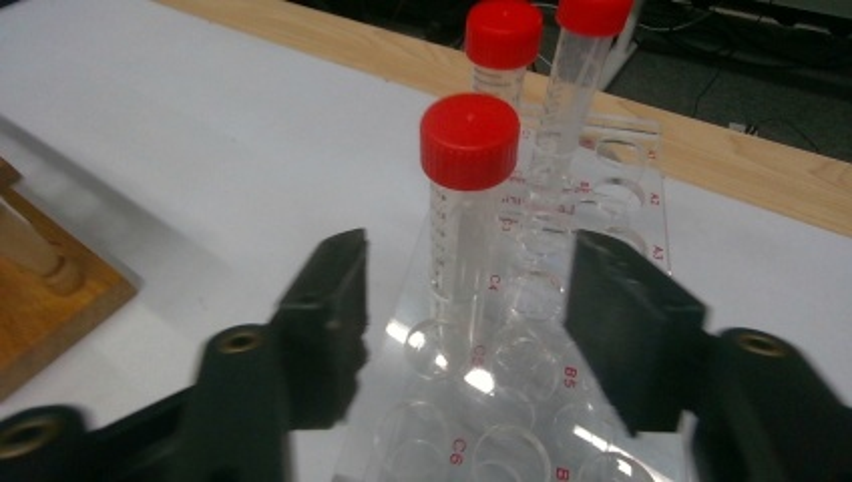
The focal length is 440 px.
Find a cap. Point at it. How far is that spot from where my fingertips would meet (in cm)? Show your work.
Where the fingertips would meet: at (459, 266), depth ≈ 11.2 cm
Cap: at (469, 125), depth ≈ 8.8 cm
Ahead = object depth - fingertip depth = 8.8 - 11.2 = -2.4 cm
Right of the fingertips ≈ 0.0 cm
Down from the fingertips ≈ -3.0 cm
Total distance = sqrt(ahead^2 + right^2 + down^2) = sqrt((-2.4)^2 + 0.0^2 + (-3.0)^2) = 3.8 cm
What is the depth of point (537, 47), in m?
0.12
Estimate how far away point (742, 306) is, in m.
0.21
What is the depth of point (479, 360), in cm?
18.3
